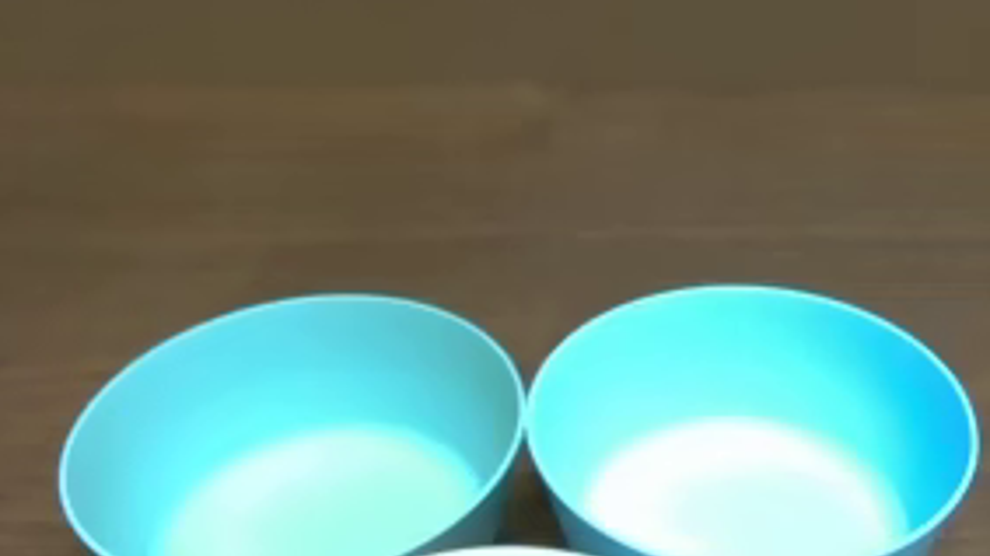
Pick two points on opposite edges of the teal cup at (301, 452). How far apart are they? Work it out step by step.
Real size ~ 11.8 cm
Edge pixels: (94, 551), (505, 356)
Size in the image = sqrt((505 - 94)**2 + (551 - 356)**2) = 455 px
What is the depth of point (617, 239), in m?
0.47
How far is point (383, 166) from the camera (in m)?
0.53
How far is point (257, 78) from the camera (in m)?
0.61
